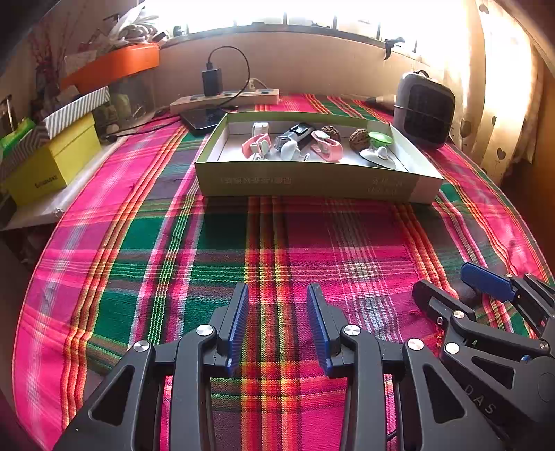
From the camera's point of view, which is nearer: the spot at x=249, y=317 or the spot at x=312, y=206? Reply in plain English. It looks like the spot at x=249, y=317 is nearer.
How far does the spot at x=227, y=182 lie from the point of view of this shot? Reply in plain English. That's 17 cm.
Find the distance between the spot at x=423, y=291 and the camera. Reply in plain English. About 11 cm.
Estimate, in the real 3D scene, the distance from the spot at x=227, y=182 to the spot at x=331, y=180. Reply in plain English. Just about 9 cm.
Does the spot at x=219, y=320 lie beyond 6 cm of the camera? Yes.
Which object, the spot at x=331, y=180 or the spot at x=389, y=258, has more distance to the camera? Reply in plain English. It would be the spot at x=331, y=180.
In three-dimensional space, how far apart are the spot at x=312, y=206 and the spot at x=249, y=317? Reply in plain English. Best guess: 11 cm.
